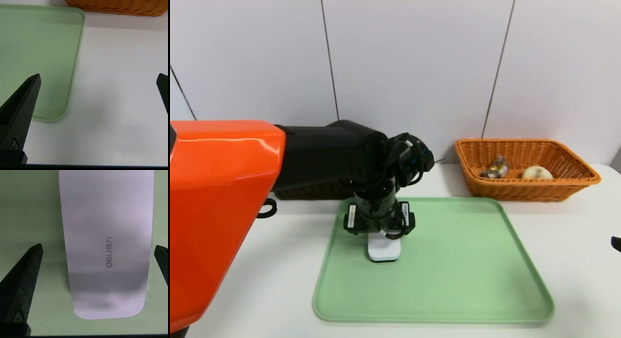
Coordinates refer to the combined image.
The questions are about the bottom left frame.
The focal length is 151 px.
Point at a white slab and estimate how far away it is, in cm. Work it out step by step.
Location: (105, 239)
Endpoints: (65, 244), (150, 244)
Apparent size = 150 - 65 = 85 px
Physical size ≈ 5.9 cm
Depth = focal length · physical size / apparent size = 151 · 5.9 / 85 = 10.5 cm
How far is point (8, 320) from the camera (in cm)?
6.3
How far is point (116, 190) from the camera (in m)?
0.095
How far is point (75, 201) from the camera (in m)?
0.096
